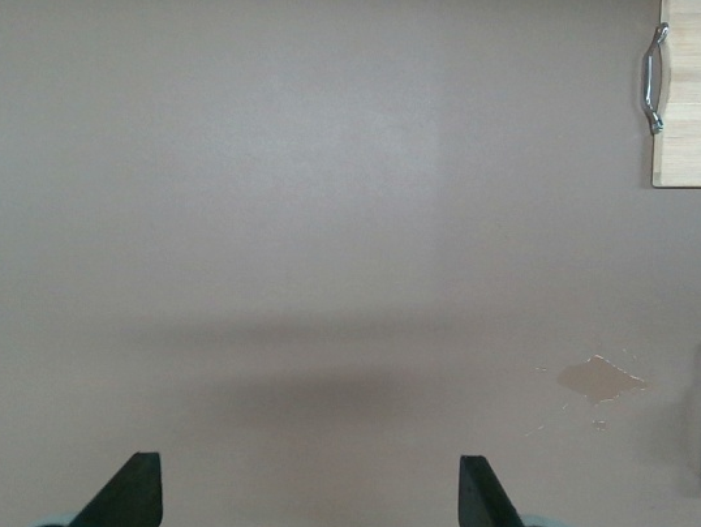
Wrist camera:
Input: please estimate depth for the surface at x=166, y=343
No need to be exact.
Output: approx. 57 centimeters
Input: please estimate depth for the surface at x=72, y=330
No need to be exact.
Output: approx. 56 centimeters
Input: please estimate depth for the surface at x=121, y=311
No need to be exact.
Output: approx. 56 centimeters
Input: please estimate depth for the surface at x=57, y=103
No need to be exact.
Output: approx. 54 centimeters
